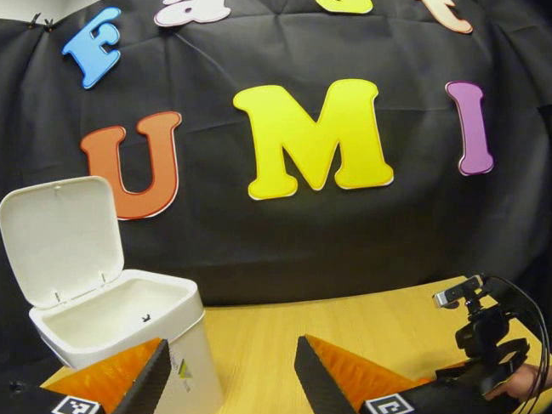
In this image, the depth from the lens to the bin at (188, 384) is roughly 28.8 centimeters.
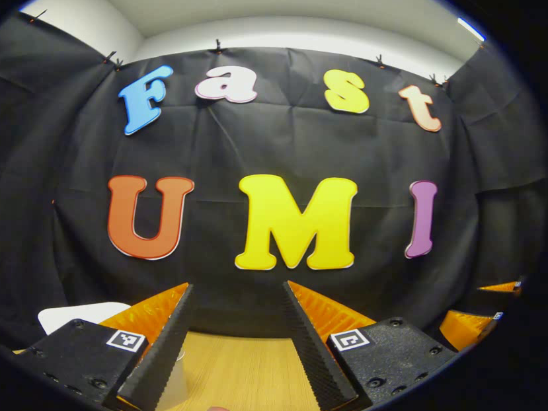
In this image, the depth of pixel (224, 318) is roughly 51.7 centimeters.
